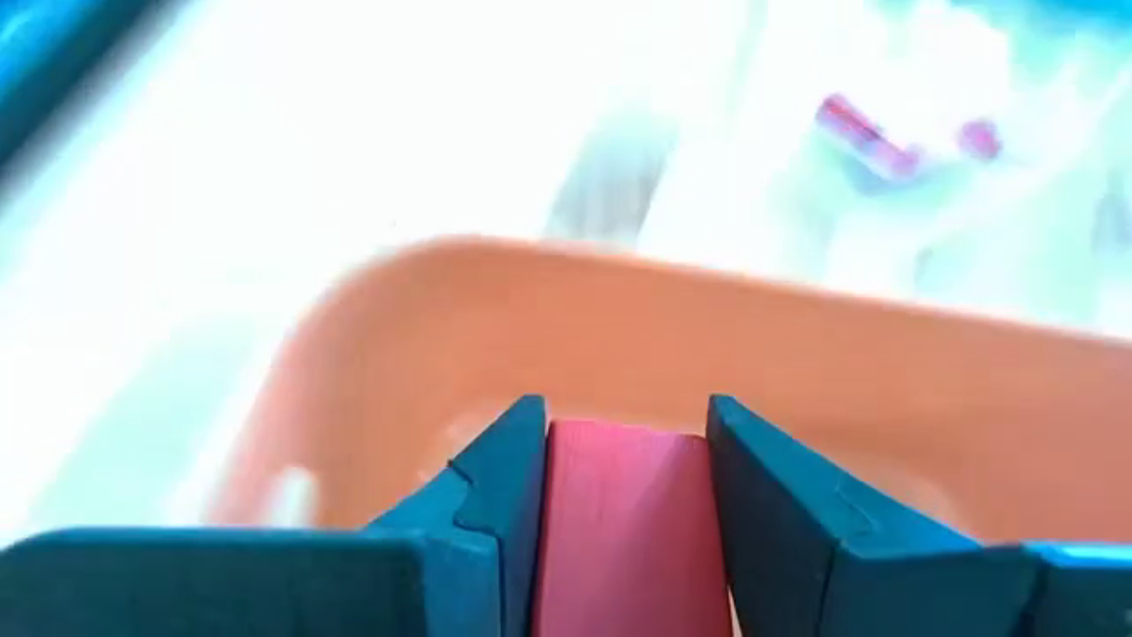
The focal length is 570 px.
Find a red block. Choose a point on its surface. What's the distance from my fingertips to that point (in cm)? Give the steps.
Where the fingertips would meet: pixel (624, 423), depth ~ 11.0 cm
Red block: pixel (630, 551), depth ~ 8.2 cm
Forward = object depth - fingertip depth = 8.2 - 11.0 = -2.8 cm
Right of the fingertips ~ -0.2 cm
Down from the fingertips ~ 1.4 cm
Straight-line distance = sqrt(forward**2 + right**2 + down**2) = sqrt((-2.8)**2 + (-0.2)**2 + 1.4**2) = 3.1 cm
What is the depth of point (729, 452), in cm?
8.7
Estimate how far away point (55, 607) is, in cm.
3.6
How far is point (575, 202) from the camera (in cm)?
27.6
